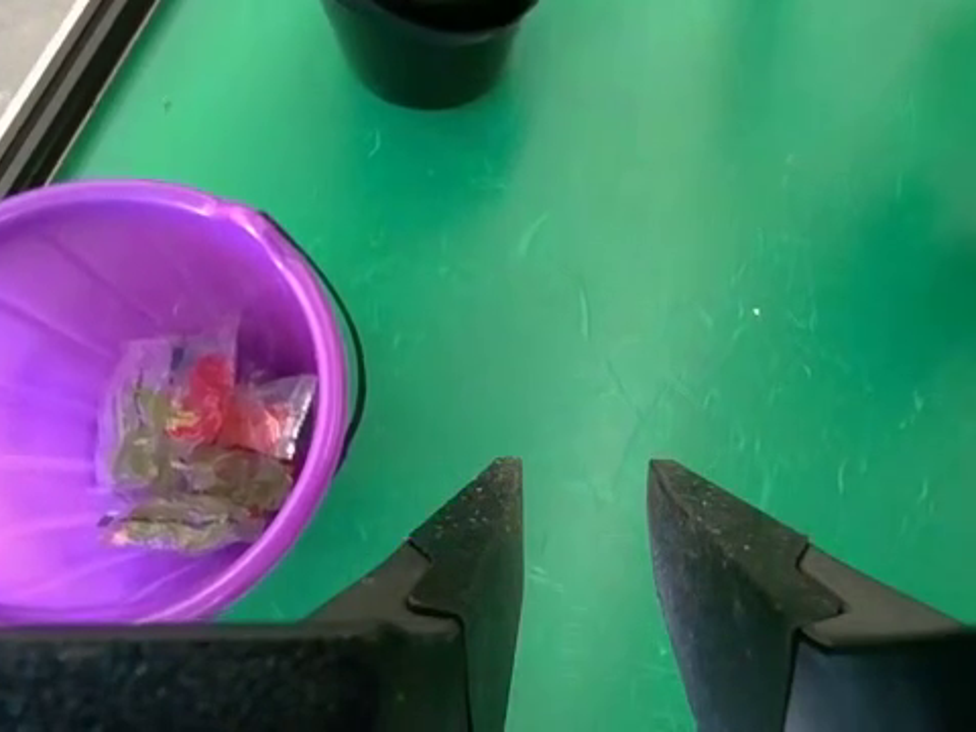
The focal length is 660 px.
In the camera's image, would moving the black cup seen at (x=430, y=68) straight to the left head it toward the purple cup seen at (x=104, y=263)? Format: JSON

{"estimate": "yes"}

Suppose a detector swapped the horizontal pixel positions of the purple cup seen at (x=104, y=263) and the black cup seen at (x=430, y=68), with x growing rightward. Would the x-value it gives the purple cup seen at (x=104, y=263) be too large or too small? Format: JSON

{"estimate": "too large"}

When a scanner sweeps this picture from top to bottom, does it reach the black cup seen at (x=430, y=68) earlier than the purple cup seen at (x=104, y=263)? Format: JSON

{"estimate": "yes"}

